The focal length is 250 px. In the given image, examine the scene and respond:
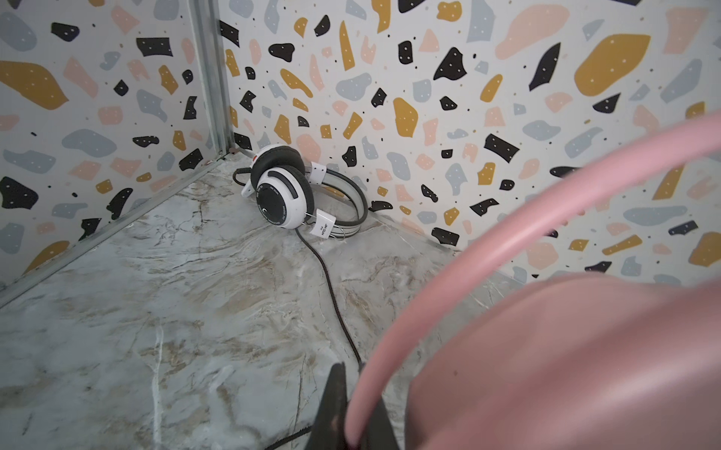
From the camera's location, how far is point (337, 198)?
1.793 feet

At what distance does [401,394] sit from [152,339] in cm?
31.1

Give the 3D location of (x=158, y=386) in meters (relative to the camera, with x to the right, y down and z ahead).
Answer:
(-0.214, 0.152, 0.274)

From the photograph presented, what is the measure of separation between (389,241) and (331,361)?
0.237 m

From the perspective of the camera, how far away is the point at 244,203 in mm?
466

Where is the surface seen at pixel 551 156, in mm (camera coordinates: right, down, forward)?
(299, -115, 385)

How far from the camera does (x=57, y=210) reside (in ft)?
1.173

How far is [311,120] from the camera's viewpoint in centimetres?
49.0

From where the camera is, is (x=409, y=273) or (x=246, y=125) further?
(x=246, y=125)

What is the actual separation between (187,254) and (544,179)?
1.863 feet

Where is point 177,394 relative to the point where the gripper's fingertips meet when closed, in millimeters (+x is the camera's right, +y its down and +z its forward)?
(-192, 109, 179)

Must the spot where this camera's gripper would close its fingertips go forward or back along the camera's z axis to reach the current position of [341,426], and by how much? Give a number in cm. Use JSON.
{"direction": "back", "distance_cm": 2.9}

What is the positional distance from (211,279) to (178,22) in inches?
15.42

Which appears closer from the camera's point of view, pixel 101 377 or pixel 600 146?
pixel 101 377

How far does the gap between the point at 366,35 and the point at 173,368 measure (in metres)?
0.484

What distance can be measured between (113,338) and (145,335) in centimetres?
3.1

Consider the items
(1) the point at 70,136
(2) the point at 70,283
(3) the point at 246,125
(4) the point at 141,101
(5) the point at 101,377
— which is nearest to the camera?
(5) the point at 101,377

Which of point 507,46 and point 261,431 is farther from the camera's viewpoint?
point 507,46

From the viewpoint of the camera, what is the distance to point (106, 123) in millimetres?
374

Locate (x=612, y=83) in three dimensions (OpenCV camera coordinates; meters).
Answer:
(0.321, -0.180, 0.316)

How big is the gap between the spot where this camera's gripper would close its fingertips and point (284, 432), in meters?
0.245

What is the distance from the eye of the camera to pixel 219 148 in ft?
1.894

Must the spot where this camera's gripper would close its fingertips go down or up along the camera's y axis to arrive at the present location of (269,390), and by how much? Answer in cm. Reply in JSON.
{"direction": "down", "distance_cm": 11.7}

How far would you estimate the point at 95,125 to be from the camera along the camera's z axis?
0.361 metres

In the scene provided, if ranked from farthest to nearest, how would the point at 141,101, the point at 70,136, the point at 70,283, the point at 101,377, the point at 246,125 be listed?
the point at 246,125 > the point at 141,101 > the point at 70,136 > the point at 70,283 > the point at 101,377

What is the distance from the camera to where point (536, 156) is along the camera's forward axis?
0.392 m

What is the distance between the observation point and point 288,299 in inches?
14.58
